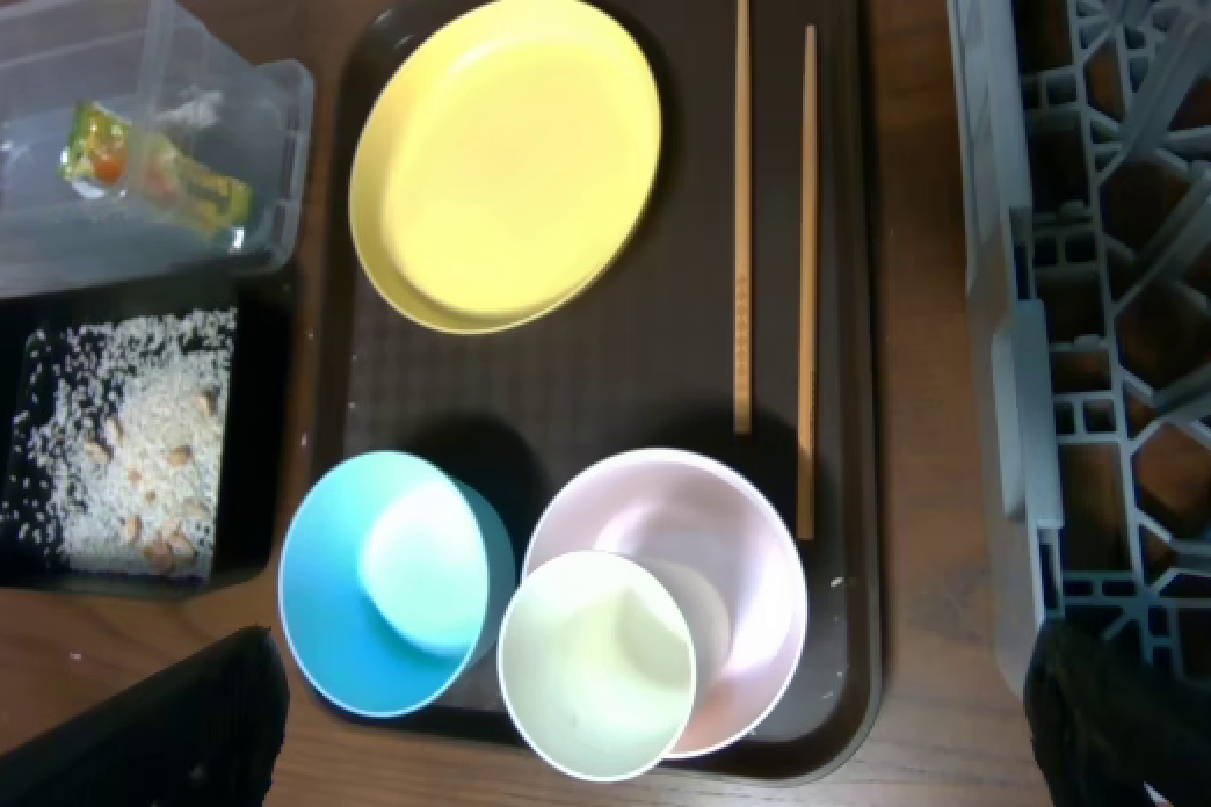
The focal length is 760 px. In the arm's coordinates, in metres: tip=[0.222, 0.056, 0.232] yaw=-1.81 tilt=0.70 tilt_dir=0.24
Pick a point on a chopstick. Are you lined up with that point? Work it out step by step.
Chopstick: at (810, 49)
Where the gripper would land if it went straight down: (848, 593)
Offset right in the picture ~ -0.005 m
Offset up in the picture ~ 0.248 m
Picture right, in the arm's axes = (cos(yaw), sin(yaw)) = (cos(-1.81), sin(-1.81)) = (-0.237, -0.972)
Picture up, in the arm's axes = (-sin(yaw), cos(yaw)) = (0.972, -0.237)
Move = offset right * picture right + offset up * picture up = -0.005 * (-0.237, -0.972) + 0.248 * (0.972, -0.237) = (0.242, -0.054) m
New position = tip + move = (0.222, 0.056) + (0.242, -0.054) = (0.464, 0.002) m
Length of the move = sqrt(0.242**2 + (-0.054)**2) = 0.248 m
Lined up (within 0.02 m)? 0.248 >= 0.02, so no
